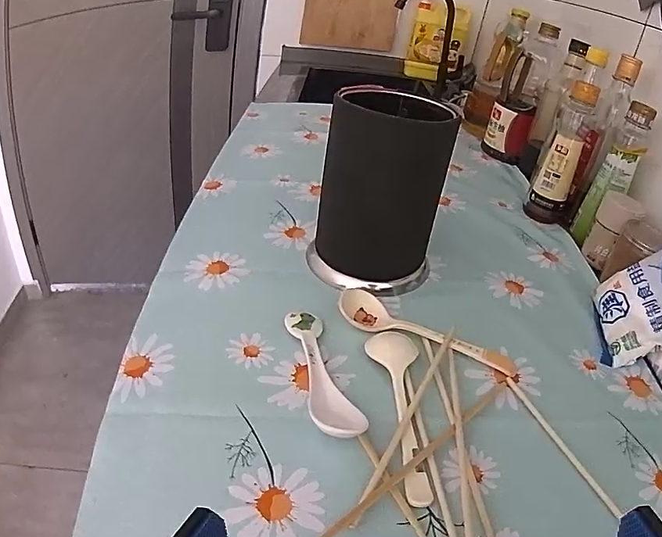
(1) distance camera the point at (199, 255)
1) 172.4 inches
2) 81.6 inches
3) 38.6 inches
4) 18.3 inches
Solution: 4)
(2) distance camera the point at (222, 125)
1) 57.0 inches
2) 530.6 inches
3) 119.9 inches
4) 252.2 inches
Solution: 1)
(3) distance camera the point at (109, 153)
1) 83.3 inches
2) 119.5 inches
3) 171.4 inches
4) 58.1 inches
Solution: 4)
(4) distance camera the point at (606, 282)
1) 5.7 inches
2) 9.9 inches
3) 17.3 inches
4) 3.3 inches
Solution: 3)
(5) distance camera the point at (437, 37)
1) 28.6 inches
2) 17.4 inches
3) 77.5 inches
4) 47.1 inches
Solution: 4)
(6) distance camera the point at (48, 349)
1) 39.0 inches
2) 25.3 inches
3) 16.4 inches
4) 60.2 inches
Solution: 4)
